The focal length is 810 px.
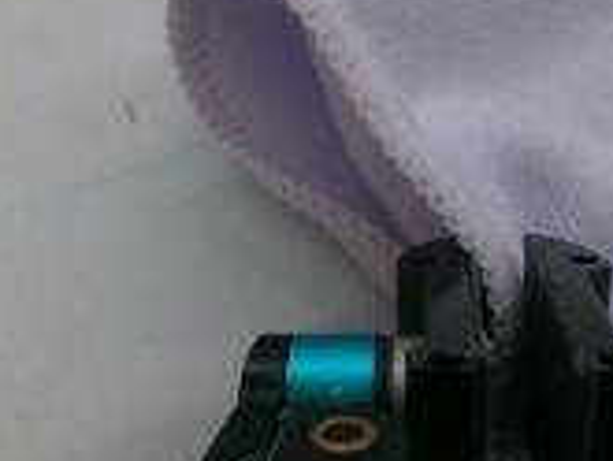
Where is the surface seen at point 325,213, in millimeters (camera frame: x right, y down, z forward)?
(3, -2, 107)

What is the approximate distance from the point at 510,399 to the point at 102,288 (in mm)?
63

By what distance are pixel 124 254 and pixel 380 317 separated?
0.045 metres

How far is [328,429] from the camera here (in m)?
0.070

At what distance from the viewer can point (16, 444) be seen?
0.109 meters

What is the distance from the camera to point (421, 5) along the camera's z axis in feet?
0.442

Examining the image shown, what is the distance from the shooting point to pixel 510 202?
112 millimetres

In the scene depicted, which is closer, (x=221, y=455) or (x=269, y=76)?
(x=221, y=455)

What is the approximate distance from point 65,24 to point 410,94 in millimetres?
67

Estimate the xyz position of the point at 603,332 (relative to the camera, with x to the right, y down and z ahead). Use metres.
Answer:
(0.030, 0.010, 0.077)

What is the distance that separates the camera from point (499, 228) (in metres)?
0.098

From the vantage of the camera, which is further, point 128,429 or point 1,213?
point 1,213

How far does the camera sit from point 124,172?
134 mm

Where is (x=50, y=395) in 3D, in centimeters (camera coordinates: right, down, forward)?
(-3.4, 2.2, 11.2)

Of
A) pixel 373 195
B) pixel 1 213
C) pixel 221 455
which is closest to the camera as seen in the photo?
pixel 221 455

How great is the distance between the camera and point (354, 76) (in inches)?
4.01

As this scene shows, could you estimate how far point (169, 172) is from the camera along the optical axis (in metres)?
0.133

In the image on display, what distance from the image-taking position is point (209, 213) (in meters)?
0.128

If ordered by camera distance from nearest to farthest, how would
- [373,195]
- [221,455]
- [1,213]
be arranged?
[221,455]
[373,195]
[1,213]

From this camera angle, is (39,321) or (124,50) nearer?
(39,321)

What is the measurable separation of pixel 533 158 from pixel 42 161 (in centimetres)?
7.8

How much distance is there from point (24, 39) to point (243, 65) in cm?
5.8
